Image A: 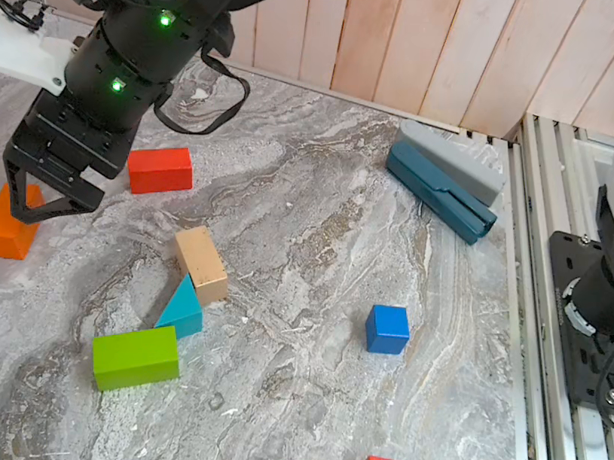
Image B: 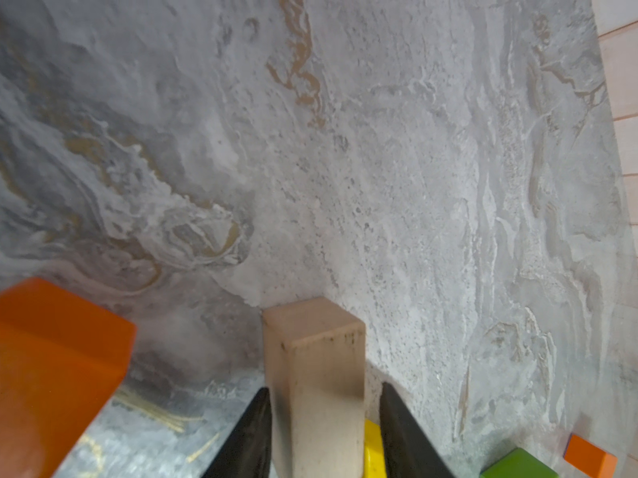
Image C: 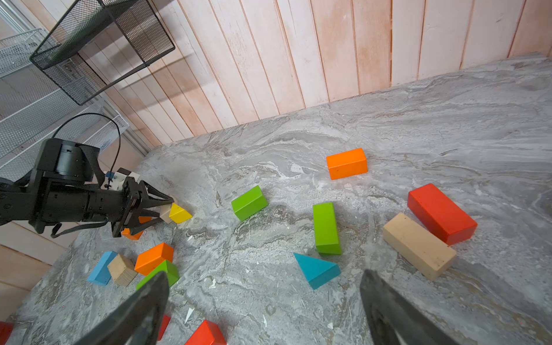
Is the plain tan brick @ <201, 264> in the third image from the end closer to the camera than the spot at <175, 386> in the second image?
No

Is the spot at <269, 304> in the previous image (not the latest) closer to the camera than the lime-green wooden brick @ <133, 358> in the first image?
Yes

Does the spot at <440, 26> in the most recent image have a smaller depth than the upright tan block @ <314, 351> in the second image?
No

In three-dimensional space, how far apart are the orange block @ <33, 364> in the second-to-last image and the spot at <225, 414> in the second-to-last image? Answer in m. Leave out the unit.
0.063

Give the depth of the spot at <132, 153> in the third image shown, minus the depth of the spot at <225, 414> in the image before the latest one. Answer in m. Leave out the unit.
0.682

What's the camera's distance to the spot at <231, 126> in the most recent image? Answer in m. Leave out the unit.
0.671

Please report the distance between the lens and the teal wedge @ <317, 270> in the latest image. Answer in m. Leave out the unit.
0.238

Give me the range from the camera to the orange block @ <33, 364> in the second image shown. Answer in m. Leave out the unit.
0.055

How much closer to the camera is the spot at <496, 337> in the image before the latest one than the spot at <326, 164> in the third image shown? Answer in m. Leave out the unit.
0.198

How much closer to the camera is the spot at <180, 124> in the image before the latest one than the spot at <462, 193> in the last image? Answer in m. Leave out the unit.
0.180

